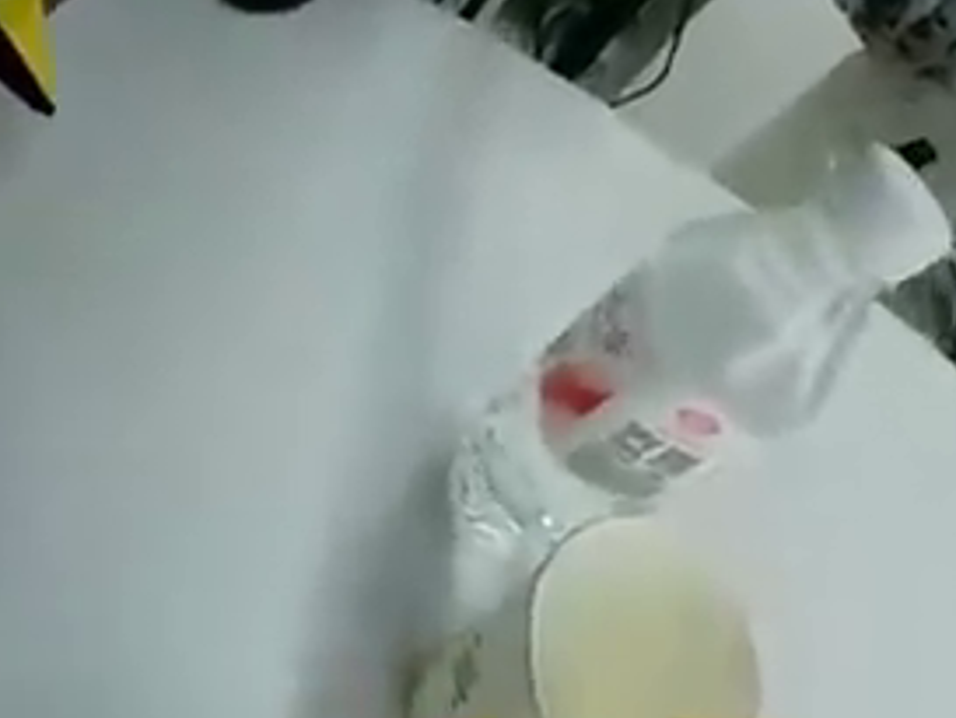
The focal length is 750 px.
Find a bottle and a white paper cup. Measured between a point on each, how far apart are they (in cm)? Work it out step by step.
Bottle: pixel (719, 341), depth ≈ 17.6 cm
White paper cup: pixel (625, 646), depth ≈ 16.8 cm
Difference across the image ≈ 7.5 cm
Depth difference = 17.6 - 16.8 = 0.8 cm
Distance = √(difference across the image² + depth difference²) = √(7.5² + 0.8²) = 7.5 cm
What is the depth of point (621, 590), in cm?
17.5
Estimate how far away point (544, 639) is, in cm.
15.4
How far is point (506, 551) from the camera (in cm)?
26.0
